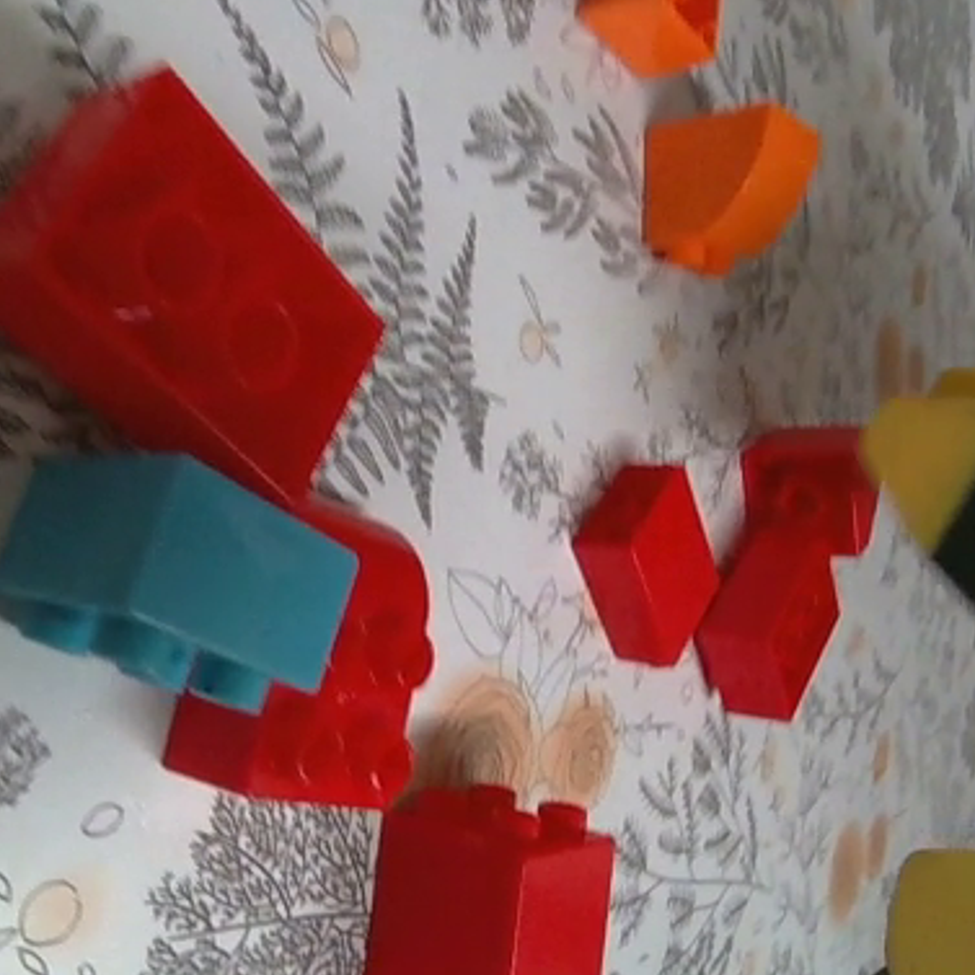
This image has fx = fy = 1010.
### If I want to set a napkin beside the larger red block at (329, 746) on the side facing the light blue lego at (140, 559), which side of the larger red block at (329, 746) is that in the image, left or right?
Left

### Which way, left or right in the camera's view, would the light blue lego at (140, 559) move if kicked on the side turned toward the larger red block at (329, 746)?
Left

